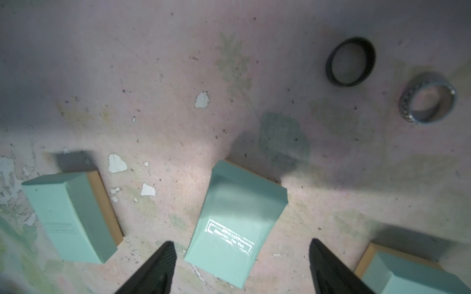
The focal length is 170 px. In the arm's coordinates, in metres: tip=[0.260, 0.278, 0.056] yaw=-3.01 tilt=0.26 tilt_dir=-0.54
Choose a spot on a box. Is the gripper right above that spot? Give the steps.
Box: pixel (67, 198)
Spot straight below the gripper: (242, 230)
Offset right in the picture ≈ -0.143 m
Offset up in the picture ≈ 0.003 m
Picture right, in the arm's axes = (cos(yaw), sin(yaw)) = (cos(-3.01), sin(-3.01)) = (-0.991, -0.131)
Picture up, in the arm's axes = (-sin(yaw), cos(yaw)) = (0.131, -0.991)
Move = offset right × picture right + offset up × picture up = -0.143 × (-0.991, -0.131) + 0.003 × (0.131, -0.991) = (0.142, 0.016) m
Target = tip + move = (0.260, 0.278) + (0.142, 0.016) = (0.402, 0.294) m
Distance to move = √(0.142² + 0.016²) = 0.143 m
Lined up (within 0.02 m)? 0.143 ≥ 0.02, so no
